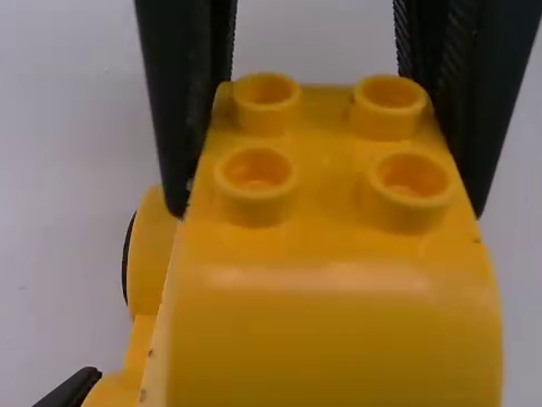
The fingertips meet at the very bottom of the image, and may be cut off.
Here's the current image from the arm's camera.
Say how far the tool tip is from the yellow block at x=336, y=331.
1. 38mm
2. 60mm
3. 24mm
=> 2
